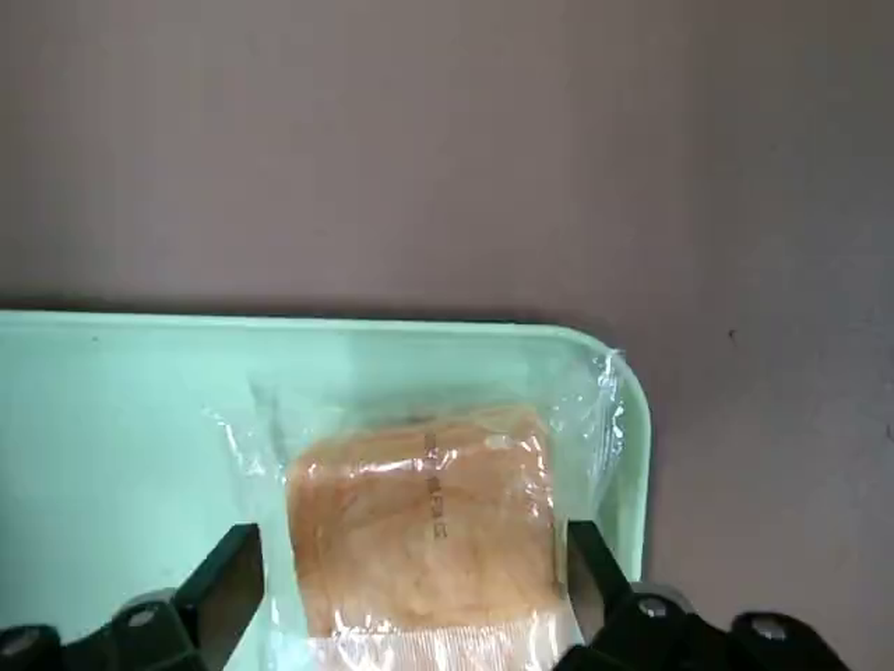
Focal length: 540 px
How far forward is the green tray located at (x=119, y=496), measured from the fingertips along where the gripper points?
A. 4 centimeters B. 6 centimeters C. 2 centimeters D. 3 centimeters
A

Estimate how far the green tray sits to the left or right of the gripper tips.
A. right: 11 centimeters B. left: 11 centimeters
B

